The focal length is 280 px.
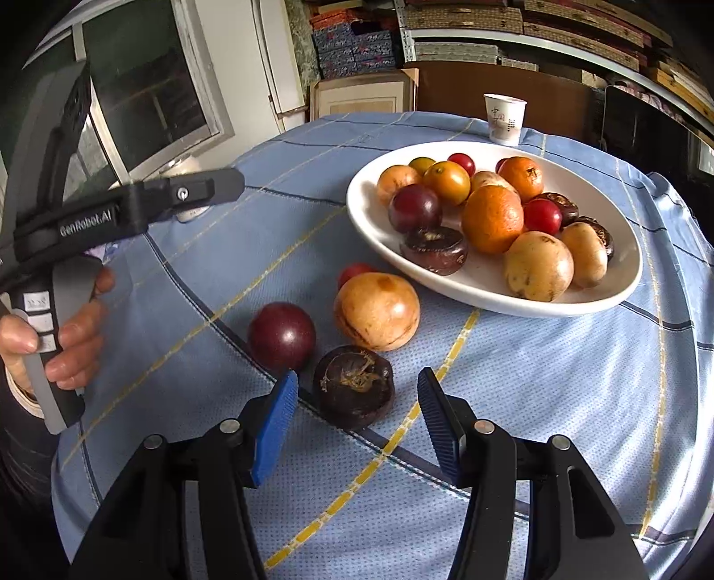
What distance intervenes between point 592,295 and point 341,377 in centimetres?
15.8

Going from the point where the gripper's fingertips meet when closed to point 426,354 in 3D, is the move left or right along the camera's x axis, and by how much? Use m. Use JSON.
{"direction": "right", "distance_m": 0.036}

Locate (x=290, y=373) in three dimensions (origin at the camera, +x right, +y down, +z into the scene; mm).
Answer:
(-29, 29, 111)

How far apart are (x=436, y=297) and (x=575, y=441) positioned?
123 millimetres

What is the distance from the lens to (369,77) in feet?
3.382

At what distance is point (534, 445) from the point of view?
6.8 centimetres

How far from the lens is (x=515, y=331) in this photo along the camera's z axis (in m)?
0.146

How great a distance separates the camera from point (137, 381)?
0.516 feet

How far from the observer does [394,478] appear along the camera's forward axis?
0.352 ft

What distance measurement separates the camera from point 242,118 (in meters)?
1.086

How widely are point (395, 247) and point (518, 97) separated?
119.2 centimetres

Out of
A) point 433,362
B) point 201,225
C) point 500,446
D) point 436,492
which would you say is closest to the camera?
point 500,446

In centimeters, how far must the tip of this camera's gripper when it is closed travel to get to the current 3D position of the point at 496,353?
7.7

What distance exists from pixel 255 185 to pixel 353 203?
238 millimetres

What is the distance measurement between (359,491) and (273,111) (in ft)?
5.414

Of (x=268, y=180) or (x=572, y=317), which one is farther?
(x=268, y=180)

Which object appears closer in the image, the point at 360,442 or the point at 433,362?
the point at 360,442

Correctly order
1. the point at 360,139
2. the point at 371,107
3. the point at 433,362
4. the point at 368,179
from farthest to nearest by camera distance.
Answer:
the point at 371,107
the point at 360,139
the point at 368,179
the point at 433,362

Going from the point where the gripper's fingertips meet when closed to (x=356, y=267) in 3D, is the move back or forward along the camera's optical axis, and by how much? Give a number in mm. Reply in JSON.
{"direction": "forward", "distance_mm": 36}

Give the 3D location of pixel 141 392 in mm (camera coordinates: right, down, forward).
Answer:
(-163, 66, 150)

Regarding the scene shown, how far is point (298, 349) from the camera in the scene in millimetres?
139

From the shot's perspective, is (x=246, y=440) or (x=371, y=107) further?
(x=371, y=107)

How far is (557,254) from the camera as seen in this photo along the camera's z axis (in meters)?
0.121

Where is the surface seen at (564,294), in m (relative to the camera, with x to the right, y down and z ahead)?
(0.128, -0.006, 0.137)

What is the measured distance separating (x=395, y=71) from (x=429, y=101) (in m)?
0.231

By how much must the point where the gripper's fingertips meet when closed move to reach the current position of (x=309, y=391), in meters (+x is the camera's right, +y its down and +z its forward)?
(-0.028, 0.011, 0.014)

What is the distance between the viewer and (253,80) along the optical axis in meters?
1.001
